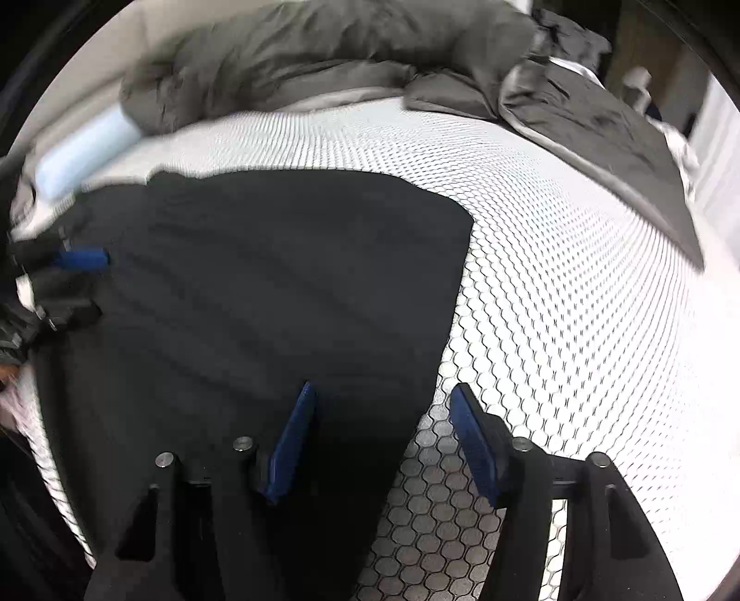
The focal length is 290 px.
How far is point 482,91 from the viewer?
460 millimetres

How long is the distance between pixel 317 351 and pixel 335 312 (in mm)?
27

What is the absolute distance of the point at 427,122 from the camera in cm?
43.0

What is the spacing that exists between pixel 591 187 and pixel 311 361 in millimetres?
531

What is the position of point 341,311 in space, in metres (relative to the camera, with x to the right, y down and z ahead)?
(-0.023, -0.006, 0.169)

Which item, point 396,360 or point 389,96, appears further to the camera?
point 389,96

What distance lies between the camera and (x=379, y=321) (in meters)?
0.167

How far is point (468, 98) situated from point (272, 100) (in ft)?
1.449

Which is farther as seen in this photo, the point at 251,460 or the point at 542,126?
the point at 542,126

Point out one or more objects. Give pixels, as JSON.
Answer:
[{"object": "pants", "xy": [259, 296]}, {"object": "duvet", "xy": [324, 51]}, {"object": "pale blue roll", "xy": [83, 148]}]

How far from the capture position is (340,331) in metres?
0.162

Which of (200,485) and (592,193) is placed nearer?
(200,485)

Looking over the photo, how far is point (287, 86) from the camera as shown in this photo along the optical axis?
0.446 m

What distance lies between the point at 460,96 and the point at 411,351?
2.041 ft

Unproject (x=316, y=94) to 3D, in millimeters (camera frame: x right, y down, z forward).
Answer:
(-140, -501, 467)

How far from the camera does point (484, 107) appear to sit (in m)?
0.472

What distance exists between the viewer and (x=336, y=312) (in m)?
0.169

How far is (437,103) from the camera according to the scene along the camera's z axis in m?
0.472
